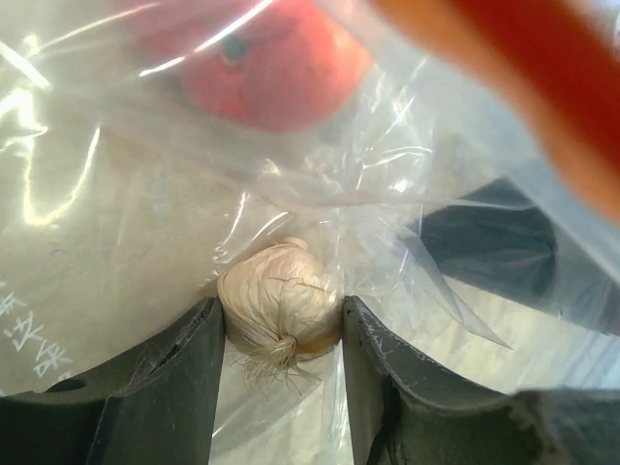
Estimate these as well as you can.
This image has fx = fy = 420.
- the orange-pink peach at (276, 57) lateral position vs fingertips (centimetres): left by 0.4
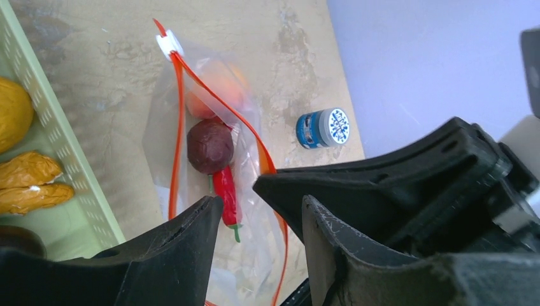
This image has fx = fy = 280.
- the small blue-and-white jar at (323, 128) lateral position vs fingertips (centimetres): right by 8.8
